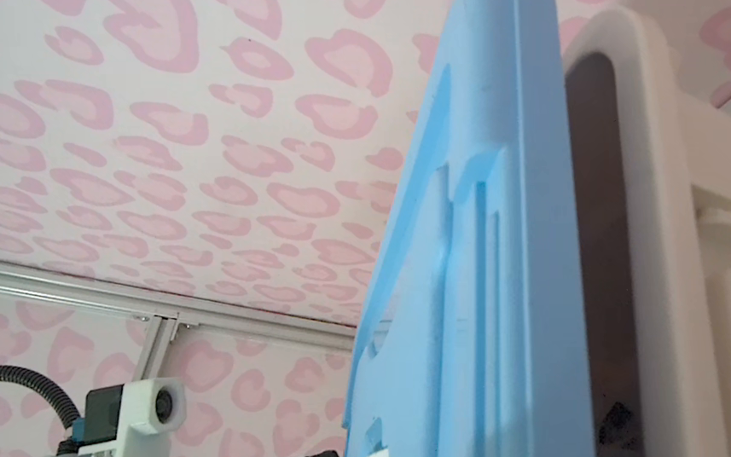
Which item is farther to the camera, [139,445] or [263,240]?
[263,240]

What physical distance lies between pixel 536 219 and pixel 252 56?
380mm

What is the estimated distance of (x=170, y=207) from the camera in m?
0.711

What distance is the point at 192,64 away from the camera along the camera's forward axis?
18.64 inches

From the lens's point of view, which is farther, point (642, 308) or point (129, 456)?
point (129, 456)

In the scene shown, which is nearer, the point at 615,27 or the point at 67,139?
the point at 615,27

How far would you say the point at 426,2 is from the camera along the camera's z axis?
353 mm

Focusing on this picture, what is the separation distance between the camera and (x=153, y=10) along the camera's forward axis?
1.412 feet

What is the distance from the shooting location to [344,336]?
99.4cm

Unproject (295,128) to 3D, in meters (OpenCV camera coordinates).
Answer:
(-0.052, -0.081, 0.514)

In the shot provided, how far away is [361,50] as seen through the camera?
1.335 ft

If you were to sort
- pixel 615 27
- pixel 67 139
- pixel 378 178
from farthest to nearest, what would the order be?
pixel 67 139 > pixel 378 178 > pixel 615 27

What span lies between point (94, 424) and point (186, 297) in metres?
0.560

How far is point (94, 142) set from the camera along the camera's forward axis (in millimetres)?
617

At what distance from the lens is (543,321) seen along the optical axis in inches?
3.64

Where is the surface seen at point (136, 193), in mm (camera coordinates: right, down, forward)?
(-228, -39, 693)

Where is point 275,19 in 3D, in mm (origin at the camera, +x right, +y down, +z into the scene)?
(-55, -132, 404)

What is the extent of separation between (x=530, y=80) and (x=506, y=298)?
4.7cm

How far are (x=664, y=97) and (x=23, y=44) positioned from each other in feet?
1.659

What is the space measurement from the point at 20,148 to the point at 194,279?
295mm

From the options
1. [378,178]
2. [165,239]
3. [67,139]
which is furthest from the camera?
[165,239]

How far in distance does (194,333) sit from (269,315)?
0.360 feet

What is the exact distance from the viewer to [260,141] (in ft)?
1.790
